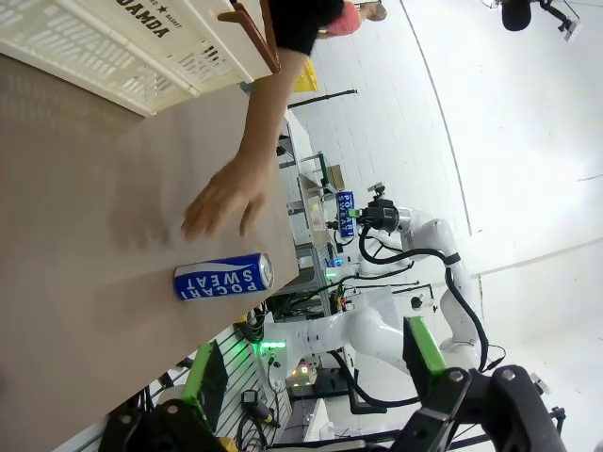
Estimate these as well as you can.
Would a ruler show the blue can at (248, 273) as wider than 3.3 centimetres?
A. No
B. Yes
B. Yes
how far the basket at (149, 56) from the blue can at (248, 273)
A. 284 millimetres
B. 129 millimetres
A. 284 millimetres
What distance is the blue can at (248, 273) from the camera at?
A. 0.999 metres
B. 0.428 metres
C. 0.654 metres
B. 0.428 metres
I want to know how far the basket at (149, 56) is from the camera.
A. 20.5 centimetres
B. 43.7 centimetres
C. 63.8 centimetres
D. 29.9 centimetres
D. 29.9 centimetres
